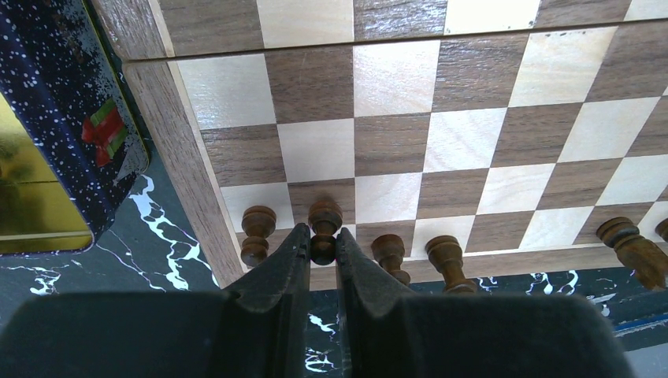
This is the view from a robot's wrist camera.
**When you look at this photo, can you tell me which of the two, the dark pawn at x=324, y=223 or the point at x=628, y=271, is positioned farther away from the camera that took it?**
the point at x=628, y=271

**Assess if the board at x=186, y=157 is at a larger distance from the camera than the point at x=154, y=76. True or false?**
true

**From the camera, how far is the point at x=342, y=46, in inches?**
4.6 inches

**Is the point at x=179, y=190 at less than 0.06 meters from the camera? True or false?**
false

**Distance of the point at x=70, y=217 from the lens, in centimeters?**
15.1 centimeters

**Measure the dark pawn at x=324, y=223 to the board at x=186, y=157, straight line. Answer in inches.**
2.6 inches

